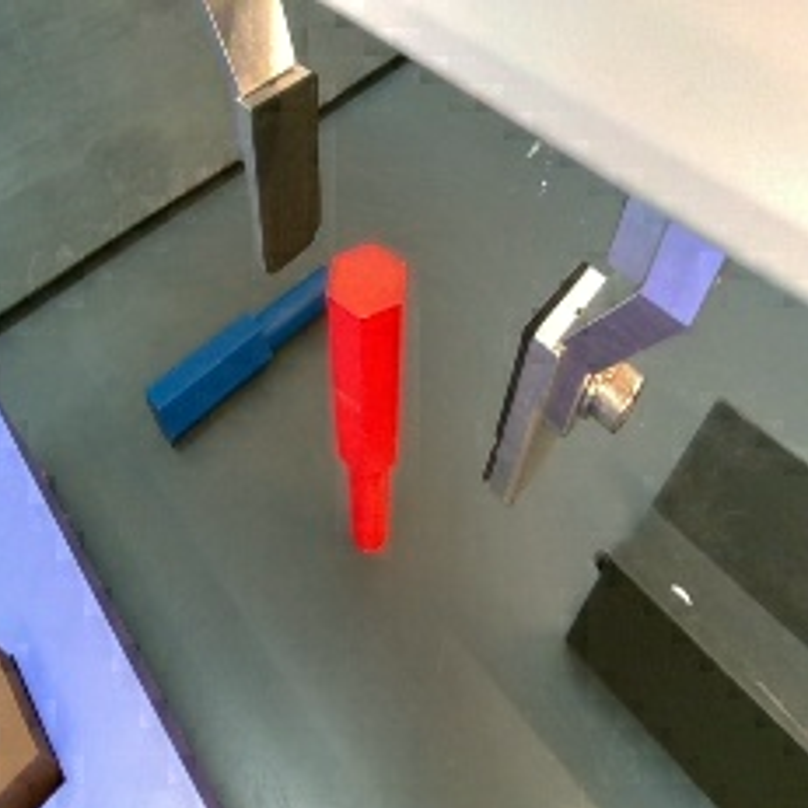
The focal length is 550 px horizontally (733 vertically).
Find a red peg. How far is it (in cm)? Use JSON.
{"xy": [369, 285], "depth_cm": 14.4}
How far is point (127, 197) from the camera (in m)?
0.306
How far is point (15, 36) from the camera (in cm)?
27.5
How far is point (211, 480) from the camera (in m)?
0.239
